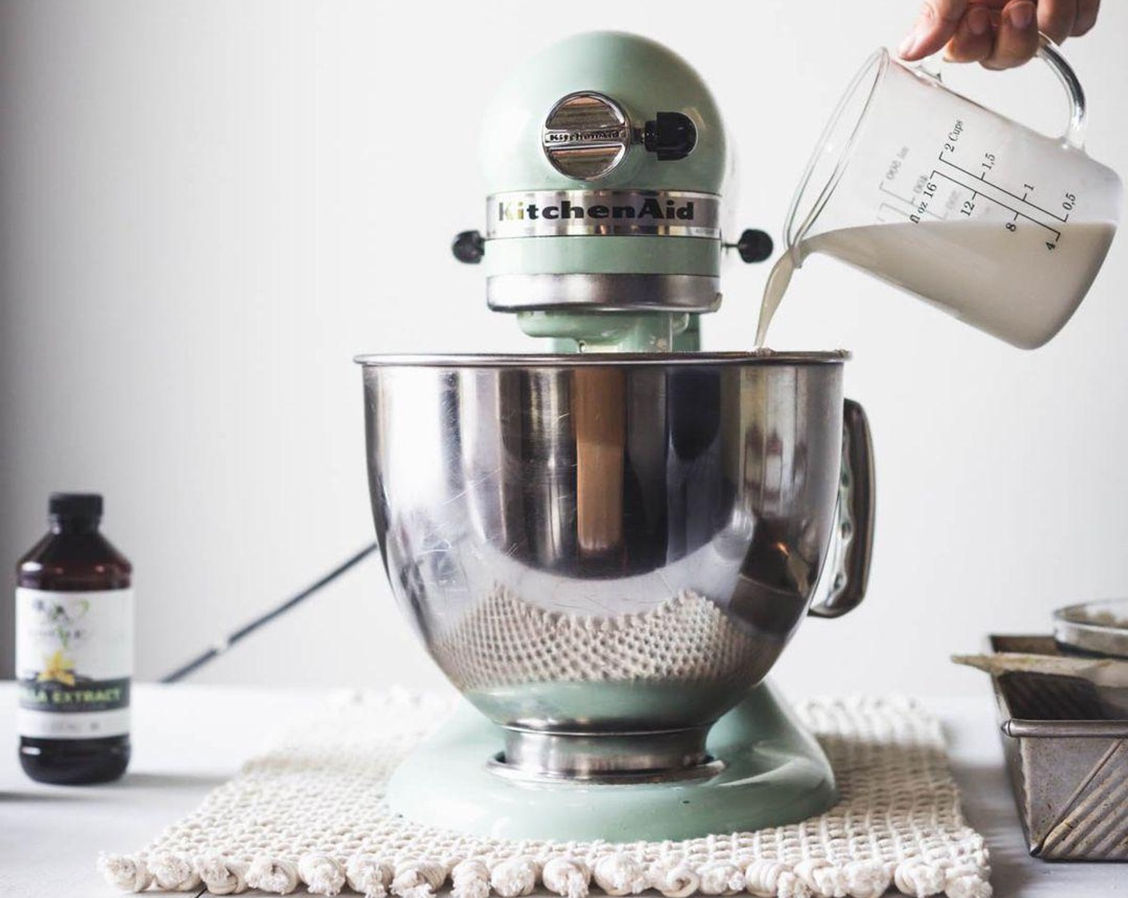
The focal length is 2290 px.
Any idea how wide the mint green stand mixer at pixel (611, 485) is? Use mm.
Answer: roughly 217 millimeters
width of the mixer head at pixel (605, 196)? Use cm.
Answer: roughly 12 centimeters
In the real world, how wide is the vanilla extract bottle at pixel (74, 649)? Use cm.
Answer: roughly 6 centimeters
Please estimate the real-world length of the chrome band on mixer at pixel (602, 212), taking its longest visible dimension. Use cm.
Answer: roughly 10 centimeters
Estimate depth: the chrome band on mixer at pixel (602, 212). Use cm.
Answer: roughly 101 centimeters
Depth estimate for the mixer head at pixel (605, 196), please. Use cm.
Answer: roughly 101 centimeters
